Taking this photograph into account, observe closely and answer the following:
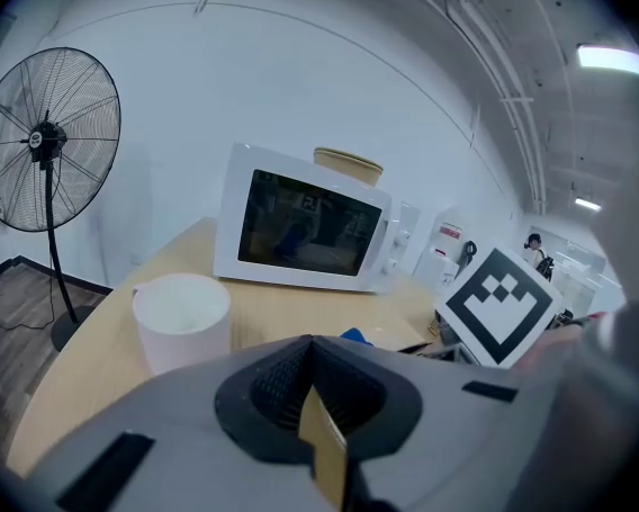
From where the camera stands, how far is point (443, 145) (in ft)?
3.966

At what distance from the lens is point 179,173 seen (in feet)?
2.277

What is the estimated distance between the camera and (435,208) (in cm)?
143.3

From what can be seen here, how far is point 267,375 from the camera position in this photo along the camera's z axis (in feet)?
0.214

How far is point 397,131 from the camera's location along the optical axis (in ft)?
3.368

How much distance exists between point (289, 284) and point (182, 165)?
3.026 feet

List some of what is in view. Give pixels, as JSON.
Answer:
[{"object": "plain white cup", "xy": [181, 321]}, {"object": "black pedestal fan", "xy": [46, 140]}, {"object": "marker cube", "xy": [500, 304]}]

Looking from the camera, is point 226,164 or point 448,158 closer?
point 226,164

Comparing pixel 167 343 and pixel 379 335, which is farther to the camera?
pixel 379 335

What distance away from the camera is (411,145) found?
1.105 metres

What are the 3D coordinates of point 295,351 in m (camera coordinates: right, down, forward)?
(-0.013, 0.054, 0.089)

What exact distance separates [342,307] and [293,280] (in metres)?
0.121

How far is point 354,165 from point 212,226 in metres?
0.596

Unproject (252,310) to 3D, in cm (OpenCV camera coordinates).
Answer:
(-11.1, 9.1, 26.6)

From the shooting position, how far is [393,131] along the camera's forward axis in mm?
1015

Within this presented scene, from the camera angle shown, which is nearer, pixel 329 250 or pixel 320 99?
pixel 329 250

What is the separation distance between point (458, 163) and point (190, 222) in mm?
2352

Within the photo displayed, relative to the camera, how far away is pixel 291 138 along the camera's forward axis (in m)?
0.837
